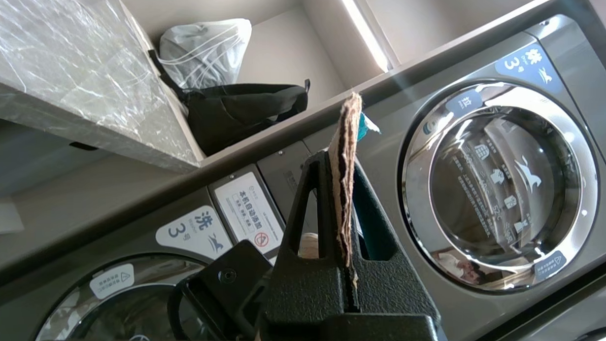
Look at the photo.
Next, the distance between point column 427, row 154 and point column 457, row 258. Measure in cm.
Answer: 25.1
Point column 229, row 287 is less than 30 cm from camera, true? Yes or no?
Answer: Yes
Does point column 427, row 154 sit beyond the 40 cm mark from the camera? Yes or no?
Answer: Yes
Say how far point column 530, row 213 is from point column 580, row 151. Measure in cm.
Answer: 18.3
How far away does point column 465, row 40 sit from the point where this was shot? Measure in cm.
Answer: 73.8
